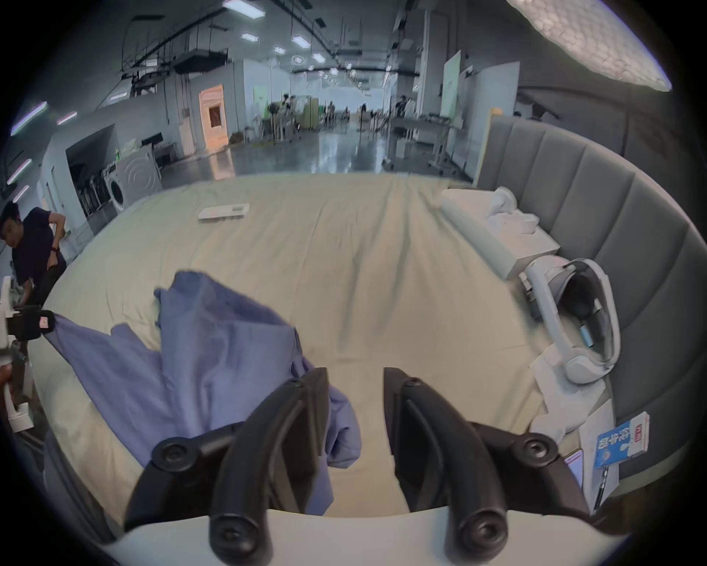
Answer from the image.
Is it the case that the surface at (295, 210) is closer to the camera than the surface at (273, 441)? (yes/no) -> No.
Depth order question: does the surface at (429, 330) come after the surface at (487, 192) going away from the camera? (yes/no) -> No.
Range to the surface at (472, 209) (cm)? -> Looks like 43.2 centimeters.
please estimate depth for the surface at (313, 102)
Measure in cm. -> Estimated at 456.0 centimeters.
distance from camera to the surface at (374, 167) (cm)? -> Somewhere near 264.5 centimeters.
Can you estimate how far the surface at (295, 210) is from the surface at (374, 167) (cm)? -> 260.4 centimeters
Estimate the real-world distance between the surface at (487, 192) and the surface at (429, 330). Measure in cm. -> 51.5 centimeters or so.
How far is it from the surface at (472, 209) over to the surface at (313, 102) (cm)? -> Straight line: 671.0 centimeters.
